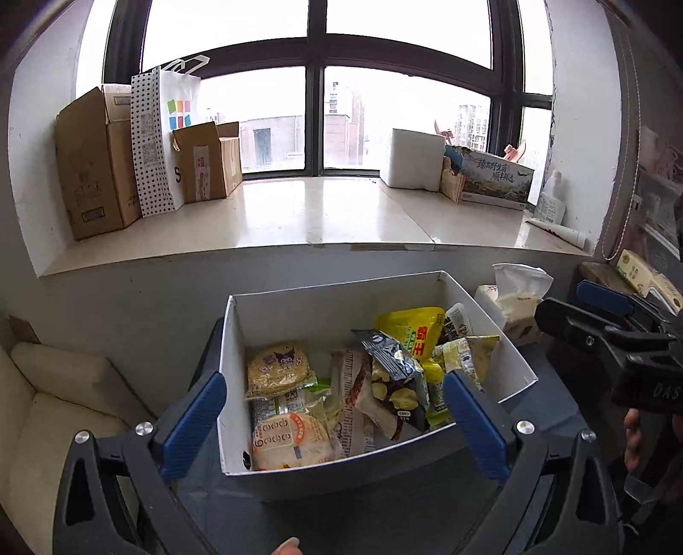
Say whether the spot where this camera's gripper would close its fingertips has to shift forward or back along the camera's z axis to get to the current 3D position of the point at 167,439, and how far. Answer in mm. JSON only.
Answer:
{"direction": "back", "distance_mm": 69}

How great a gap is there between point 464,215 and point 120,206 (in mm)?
831

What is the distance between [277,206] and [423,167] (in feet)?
1.43

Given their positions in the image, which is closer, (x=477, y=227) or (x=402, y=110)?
(x=477, y=227)

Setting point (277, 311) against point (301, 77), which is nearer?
point (277, 311)

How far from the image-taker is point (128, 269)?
356 mm

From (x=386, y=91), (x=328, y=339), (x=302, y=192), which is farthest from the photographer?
(x=386, y=91)

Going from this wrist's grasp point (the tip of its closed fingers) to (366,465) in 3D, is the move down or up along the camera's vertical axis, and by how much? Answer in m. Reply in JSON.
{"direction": "down", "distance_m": 0.093}

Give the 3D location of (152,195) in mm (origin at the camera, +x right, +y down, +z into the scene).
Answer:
(-472, -256, 511)

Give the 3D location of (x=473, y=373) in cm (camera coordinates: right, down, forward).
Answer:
(13.0, 7.4, 22.0)

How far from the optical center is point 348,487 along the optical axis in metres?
0.21

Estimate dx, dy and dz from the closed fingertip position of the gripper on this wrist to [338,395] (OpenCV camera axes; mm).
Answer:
(2, 78, 153)

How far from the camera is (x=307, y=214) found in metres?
0.49

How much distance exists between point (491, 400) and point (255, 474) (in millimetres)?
146

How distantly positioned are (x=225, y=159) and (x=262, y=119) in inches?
10.78

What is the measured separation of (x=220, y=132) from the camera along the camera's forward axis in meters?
0.67

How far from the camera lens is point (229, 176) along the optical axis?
2.065ft

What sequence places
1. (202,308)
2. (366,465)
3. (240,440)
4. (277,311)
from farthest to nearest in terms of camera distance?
1. (202,308)
2. (277,311)
3. (240,440)
4. (366,465)

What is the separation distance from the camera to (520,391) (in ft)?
0.60

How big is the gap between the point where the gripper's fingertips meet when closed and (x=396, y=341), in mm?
132

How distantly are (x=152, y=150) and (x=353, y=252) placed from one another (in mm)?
555

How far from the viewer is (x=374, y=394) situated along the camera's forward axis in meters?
0.25

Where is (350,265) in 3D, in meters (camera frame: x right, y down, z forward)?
(0.020, -0.048, 0.407)

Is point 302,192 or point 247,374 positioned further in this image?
point 302,192

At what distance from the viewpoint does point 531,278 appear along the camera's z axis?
13.33 inches

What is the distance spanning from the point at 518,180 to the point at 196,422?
0.93 m

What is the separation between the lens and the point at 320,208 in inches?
20.52
